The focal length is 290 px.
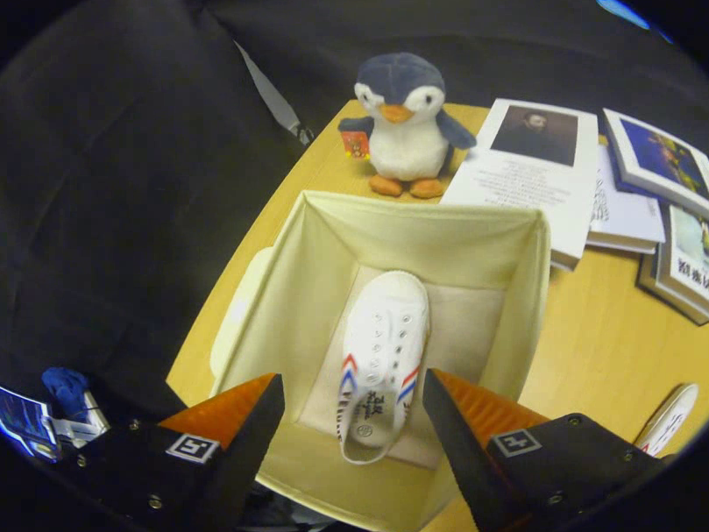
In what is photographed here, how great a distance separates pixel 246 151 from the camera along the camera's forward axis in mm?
745

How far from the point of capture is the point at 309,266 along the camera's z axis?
0.849ft

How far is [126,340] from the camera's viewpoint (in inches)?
25.41

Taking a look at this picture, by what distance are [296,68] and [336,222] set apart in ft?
2.21

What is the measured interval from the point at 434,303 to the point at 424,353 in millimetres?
65

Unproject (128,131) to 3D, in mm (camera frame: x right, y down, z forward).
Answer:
(-558, -379, 465)

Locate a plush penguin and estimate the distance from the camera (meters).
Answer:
[404,127], 0.281 meters

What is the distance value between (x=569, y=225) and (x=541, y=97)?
1.293 feet

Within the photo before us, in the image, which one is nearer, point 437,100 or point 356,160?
point 437,100

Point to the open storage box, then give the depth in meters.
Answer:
(308, 288), 0.264 meters

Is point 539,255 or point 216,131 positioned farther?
point 216,131

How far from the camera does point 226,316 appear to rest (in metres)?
0.41

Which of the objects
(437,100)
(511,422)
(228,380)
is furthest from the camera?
(437,100)

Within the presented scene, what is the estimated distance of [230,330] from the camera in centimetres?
39.9

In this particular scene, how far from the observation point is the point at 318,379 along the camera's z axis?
315 mm

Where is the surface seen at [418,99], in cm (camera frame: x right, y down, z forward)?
(6.3, -18.9, 23.5)

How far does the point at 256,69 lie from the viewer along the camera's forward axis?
2.067 feet

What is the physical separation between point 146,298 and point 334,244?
71.3 centimetres

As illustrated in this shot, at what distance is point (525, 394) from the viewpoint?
238mm
